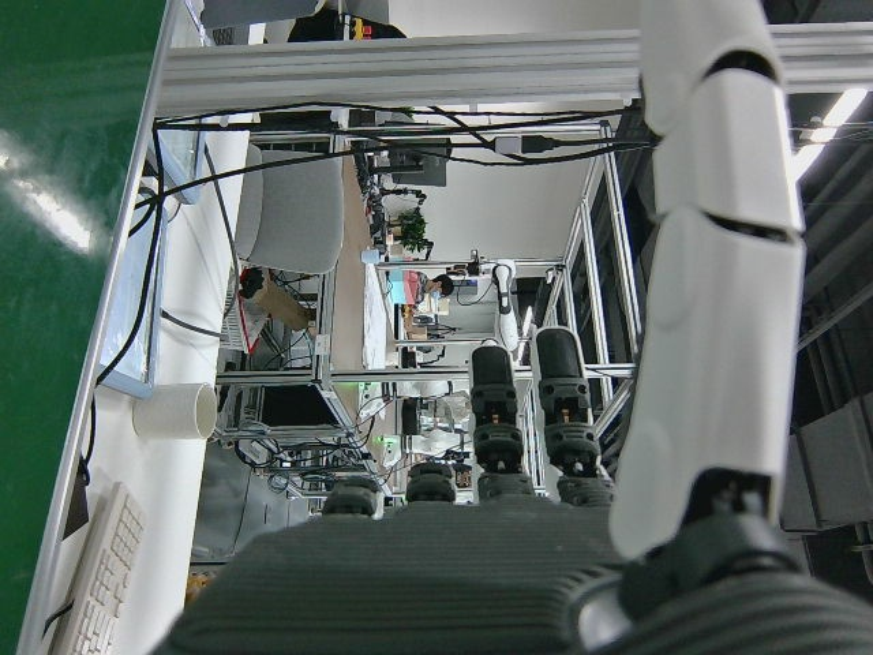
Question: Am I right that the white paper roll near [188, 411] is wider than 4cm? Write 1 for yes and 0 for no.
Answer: 1

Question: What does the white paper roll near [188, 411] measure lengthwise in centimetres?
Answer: 12.6

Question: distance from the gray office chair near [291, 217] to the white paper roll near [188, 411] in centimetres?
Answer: 108.1

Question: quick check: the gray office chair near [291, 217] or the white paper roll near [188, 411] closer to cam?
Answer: white paper roll

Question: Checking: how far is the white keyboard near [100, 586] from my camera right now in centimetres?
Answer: 78.7

